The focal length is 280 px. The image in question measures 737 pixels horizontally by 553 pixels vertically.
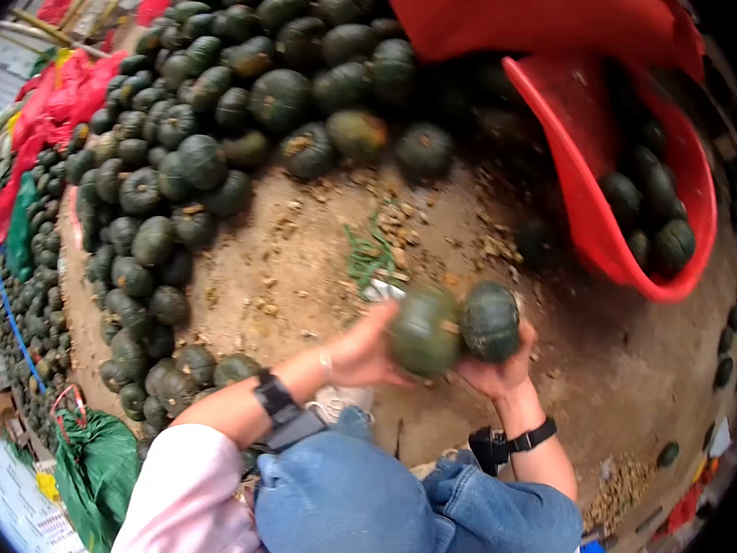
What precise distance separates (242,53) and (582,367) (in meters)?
0.948

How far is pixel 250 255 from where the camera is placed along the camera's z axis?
554 millimetres

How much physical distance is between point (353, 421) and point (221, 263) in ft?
1.384

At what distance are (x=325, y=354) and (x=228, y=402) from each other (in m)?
0.125

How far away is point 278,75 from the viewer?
15.68 inches

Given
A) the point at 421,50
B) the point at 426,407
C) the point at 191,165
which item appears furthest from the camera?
the point at 426,407

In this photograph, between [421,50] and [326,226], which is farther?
[326,226]

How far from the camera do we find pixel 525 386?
0.953 feet

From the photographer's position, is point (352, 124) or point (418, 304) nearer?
point (418, 304)

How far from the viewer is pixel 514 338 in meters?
0.238

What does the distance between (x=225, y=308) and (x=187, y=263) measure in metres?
0.139

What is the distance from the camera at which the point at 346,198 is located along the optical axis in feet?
1.728

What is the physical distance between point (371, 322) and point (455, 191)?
324mm

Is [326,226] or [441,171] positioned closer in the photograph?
[441,171]

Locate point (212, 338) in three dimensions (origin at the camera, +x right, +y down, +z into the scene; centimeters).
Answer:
(-35.2, 14.2, 56.2)

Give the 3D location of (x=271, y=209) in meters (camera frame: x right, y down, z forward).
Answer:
(-0.197, -0.138, 0.547)

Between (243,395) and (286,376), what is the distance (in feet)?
0.182

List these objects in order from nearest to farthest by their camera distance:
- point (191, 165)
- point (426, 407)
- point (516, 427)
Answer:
point (516, 427) → point (191, 165) → point (426, 407)

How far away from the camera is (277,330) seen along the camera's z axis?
1.807 feet

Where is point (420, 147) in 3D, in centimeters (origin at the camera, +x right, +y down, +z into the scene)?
(9.0, -21.7, 44.1)

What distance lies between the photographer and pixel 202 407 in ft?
0.822

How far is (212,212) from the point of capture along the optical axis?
0.499 metres

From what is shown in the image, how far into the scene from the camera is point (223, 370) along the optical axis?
49.7cm
